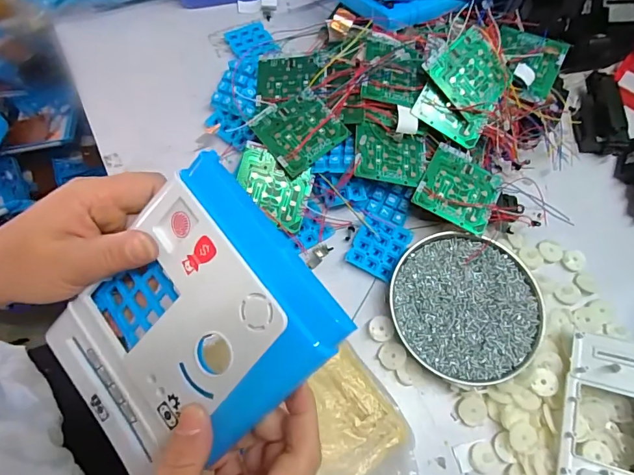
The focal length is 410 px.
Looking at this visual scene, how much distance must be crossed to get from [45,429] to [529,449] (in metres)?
0.38

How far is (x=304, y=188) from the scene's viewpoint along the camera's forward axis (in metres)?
0.41

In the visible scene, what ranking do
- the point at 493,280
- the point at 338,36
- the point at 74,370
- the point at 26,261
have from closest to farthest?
the point at 26,261 < the point at 74,370 < the point at 493,280 < the point at 338,36

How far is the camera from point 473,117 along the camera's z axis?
15.79 inches

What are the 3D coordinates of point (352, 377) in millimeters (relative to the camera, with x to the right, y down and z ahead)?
(29, 116, 339)

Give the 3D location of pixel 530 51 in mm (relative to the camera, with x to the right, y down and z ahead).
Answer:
(228, -199, 438)

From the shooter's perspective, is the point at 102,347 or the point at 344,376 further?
the point at 344,376

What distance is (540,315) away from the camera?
369 millimetres

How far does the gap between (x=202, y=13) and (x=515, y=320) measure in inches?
20.26

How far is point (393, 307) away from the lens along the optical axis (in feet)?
1.24

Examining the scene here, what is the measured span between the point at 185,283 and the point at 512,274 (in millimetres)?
302

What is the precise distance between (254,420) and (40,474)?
174mm

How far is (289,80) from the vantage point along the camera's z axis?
42.4 cm

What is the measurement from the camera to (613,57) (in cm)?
50.8

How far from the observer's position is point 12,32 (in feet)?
2.62

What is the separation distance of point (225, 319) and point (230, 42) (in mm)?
410

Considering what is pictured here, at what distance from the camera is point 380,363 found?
0.37 meters

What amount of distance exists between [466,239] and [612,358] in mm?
154

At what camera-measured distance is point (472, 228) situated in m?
0.38

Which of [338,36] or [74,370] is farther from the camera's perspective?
[338,36]

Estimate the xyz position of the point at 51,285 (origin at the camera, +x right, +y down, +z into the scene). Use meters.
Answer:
(-0.150, 0.027, 0.232)

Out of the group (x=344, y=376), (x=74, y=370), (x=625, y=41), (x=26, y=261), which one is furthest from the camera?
(x=625, y=41)

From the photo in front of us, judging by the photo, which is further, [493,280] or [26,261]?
[493,280]
